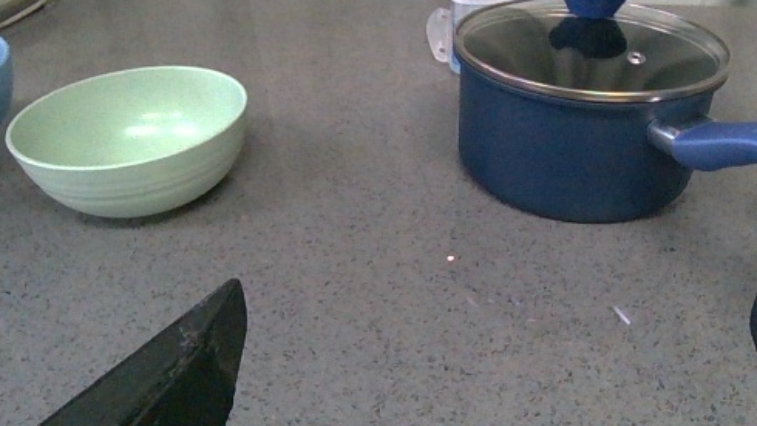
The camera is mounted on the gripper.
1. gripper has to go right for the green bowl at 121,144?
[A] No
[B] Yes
[A]
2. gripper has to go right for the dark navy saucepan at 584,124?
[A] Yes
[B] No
[A]
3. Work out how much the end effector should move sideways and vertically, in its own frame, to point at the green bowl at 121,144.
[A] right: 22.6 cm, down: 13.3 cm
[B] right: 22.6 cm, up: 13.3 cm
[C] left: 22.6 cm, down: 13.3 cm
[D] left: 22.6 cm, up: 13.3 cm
[C]
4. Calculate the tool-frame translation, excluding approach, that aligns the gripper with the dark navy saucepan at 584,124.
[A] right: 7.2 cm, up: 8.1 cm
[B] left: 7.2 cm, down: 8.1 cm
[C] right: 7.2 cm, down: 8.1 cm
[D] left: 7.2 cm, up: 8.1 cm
[C]
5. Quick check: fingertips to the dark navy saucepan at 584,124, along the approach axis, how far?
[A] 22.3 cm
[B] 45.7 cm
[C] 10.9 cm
[A]
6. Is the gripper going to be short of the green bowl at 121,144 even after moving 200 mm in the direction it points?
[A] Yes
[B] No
[A]
